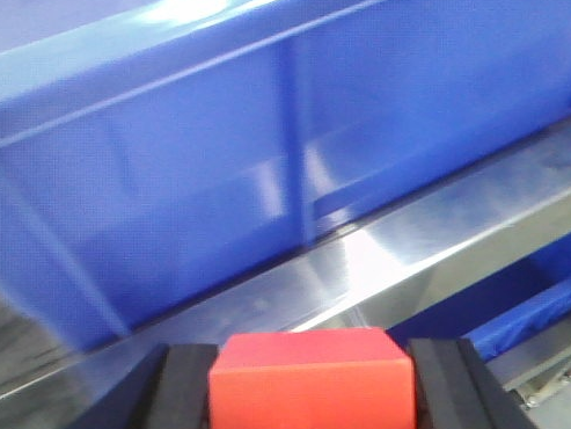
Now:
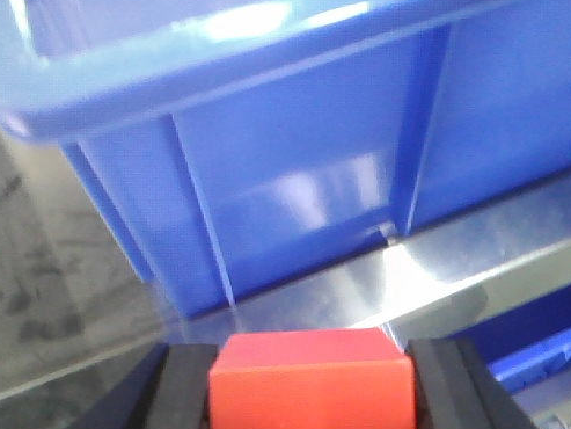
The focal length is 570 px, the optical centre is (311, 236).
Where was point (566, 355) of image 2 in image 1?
[515, 331]
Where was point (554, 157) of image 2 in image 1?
[454, 153]
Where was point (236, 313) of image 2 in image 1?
[129, 345]
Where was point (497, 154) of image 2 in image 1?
[391, 158]
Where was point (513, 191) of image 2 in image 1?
[417, 191]
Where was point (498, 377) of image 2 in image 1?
hidden
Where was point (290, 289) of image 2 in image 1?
[186, 313]
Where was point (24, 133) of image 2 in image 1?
out of view
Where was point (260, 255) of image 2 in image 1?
[146, 283]
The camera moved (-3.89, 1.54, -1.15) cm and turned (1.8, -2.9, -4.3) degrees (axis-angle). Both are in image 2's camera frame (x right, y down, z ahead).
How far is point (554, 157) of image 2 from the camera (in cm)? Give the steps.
Same point in image 1: (454, 153)
Lens distortion: small
With the camera's turn undone = (454, 153) rotated by (-1.8, 2.9, 4.3) degrees = (490, 182)
Parallax in x = 490 - 554 = -64 px
Pixels from centre = 490 - 311 = 179 px
Depth = (focal length · move right - pixels from centre · move ahead) / parallax = (570 · (-3.89) - 179 · (-1.15)) / (-64) = (-2217.3 - (-205.85)) / (-64) = -2011.45 / (-64) = 31.4 cm
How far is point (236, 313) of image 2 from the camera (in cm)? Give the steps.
Same point in image 1: (129, 345)
Lens distortion: small
With the camera's turn undone = (129, 345) rotated by (-1.8, 2.9, 4.3) degrees = (151, 349)
Parallax in x = 151 - 236 = -85 px
Pixels from centre = 151 - 311 = -160 px
Depth = (focal length · move right - pixels from centre · move ahead) / parallax = (570 · (-3.89) - (-160) · (-1.15)) / (-85) = (-2217.3 - 184) / (-85) = -2401.3 / (-85) = 28.3 cm
